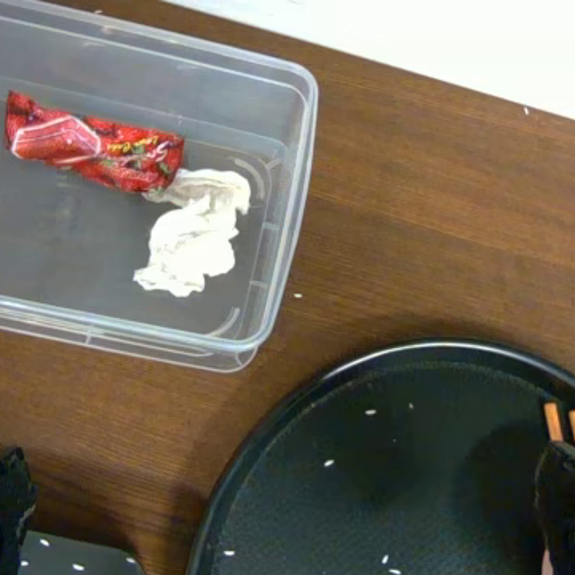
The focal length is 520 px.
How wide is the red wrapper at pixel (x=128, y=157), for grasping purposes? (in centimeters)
The red wrapper at pixel (x=128, y=157): about 4.4 centimetres.
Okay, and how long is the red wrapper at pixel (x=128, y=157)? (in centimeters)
around 13.3 centimetres
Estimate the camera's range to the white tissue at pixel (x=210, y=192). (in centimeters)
37.2 centimetres from the camera.
